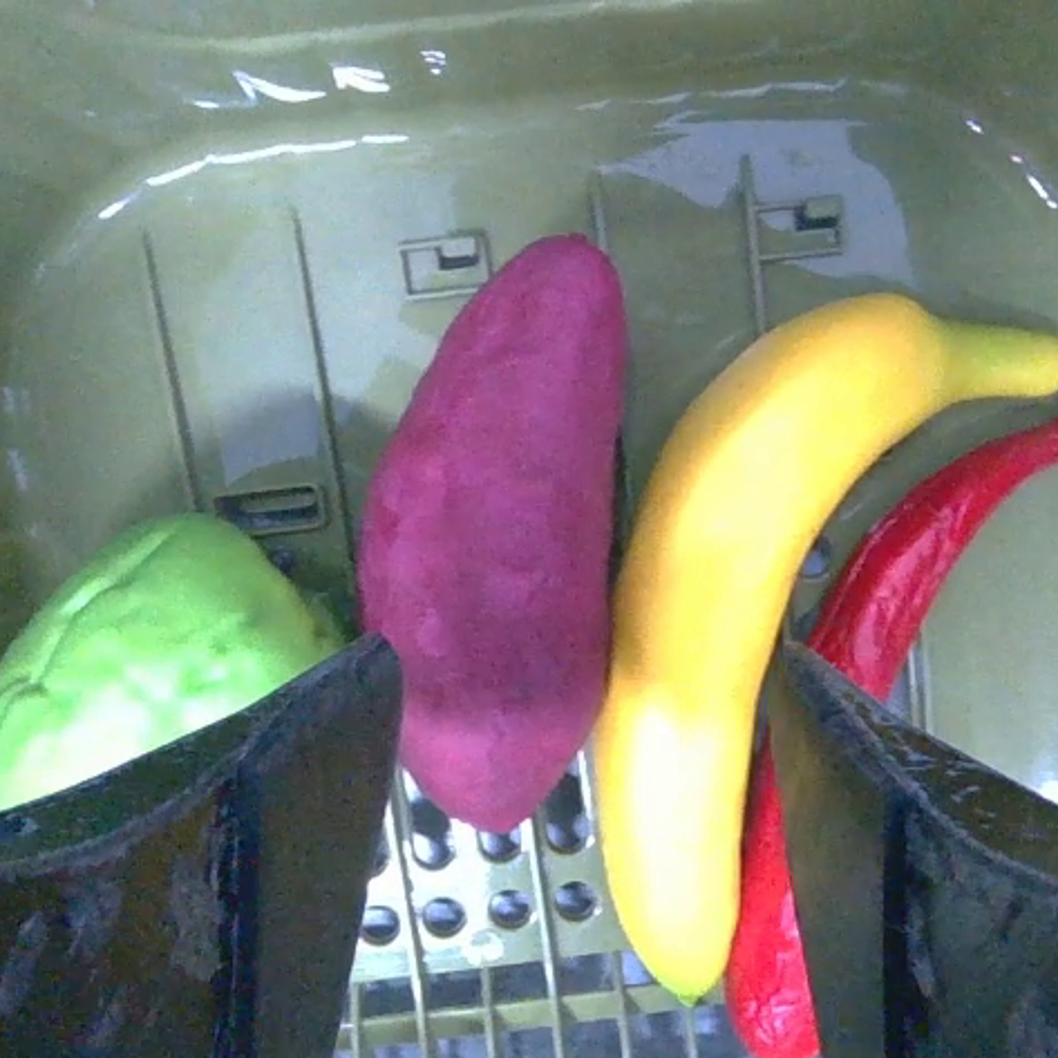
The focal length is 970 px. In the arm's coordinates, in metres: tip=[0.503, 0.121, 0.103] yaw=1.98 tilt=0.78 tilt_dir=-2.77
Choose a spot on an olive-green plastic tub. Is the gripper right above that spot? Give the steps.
Olive-green plastic tub: at (92, 235)
Going straight down, the gripper lands at: (583, 628)
Error right in the picture ~ -0.103 m
Error up in the picture ~ 0.074 m
Picture right, in the arm's axes = (cos(yaw), sin(yaw)) = (cos(1.98), sin(1.98)) = (-0.398, 0.917)
Picture up, in the arm's axes = (-sin(yaw), cos(yaw)) = (-0.917, -0.398)
Move = error right * picture right + error up * picture up = -0.103 * (-0.398, 0.917) + 0.074 * (-0.917, -0.398) = (-0.027, -0.124) m
Goal = tip + move = (0.503, 0.121) + (-0.027, -0.124) = (0.476, -0.003) m
Distance to move = sqrt((-0.027)**2 + (-0.124)**2) = 0.127 m
Lined up (within 0.02 m)? 0.127 >= 0.02, so no
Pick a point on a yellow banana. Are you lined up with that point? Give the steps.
Yellow banana: at (864, 367)
Going straight down, the gripper lands at: (583, 628)
Error right in the picture ~ 0.052 m
Error up in the picture ~ 0.047 m
Picture right, in the arm's axes = (cos(yaw), sin(yaw)) = (cos(1.98), sin(1.98)) = (-0.398, 0.917)
Picture up, in the arm's axes = (-sin(yaw), cos(yaw)) = (-0.917, -0.398)
Move = error right * picture right + error up * picture up = 0.052 * (-0.398, 0.917) + 0.047 * (-0.917, -0.398) = (-0.064, 0.029) m
Goal = tip + move = (0.503, 0.121) + (-0.064, 0.029) = (0.439, 0.150) m
Distance to move = sqrt((-0.064)**2 + 0.029**2) = 0.070 m
Lined up (within 0.02 m)? 0.070 >= 0.02, so no
